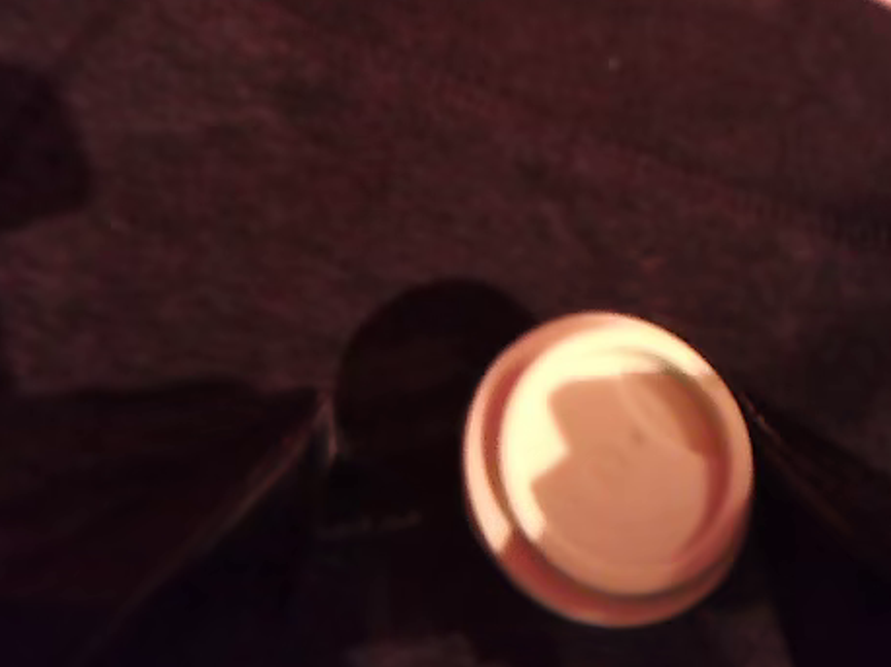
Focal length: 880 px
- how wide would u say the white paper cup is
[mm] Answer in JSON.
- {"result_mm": 34}
